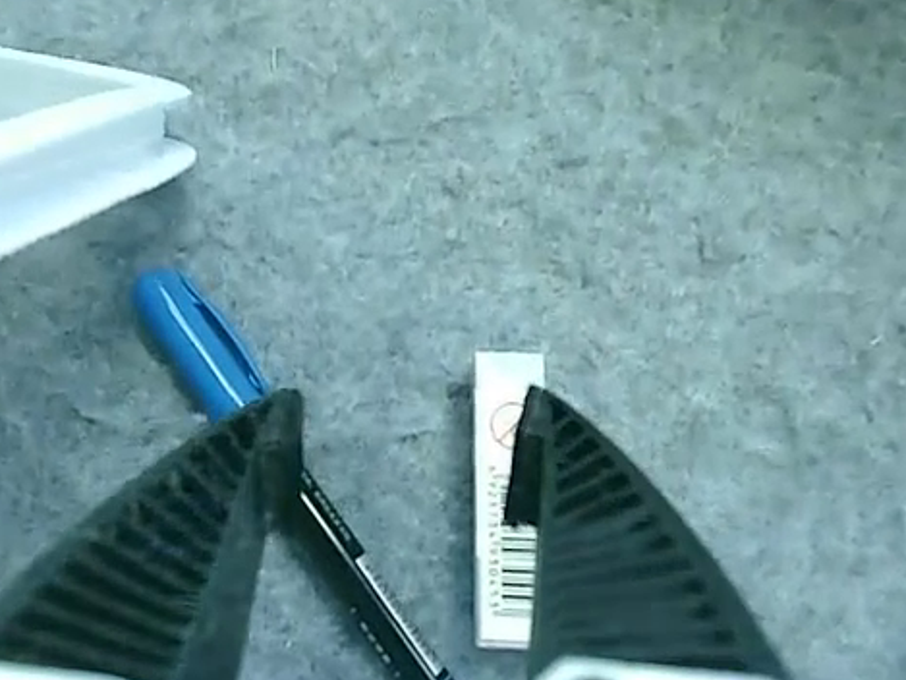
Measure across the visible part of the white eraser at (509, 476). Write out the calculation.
Actual size ≈ 5.8 cm
Endpoints: (509, 352), (509, 648)
Apparent size = 648 - 352 = 296 px
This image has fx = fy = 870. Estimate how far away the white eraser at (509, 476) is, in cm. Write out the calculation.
Distance from the camera = focal length * actual size / apparent size = 870 * 5.8 / 296 = 17.0 cm
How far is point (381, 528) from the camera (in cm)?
19.3
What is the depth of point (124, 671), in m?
0.08
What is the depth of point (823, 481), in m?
0.19
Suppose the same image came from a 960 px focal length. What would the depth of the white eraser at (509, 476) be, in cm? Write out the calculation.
Distance from the camera = focal length * actual size / apparent size = 960 * 5.8 / 296 = 18.8 cm
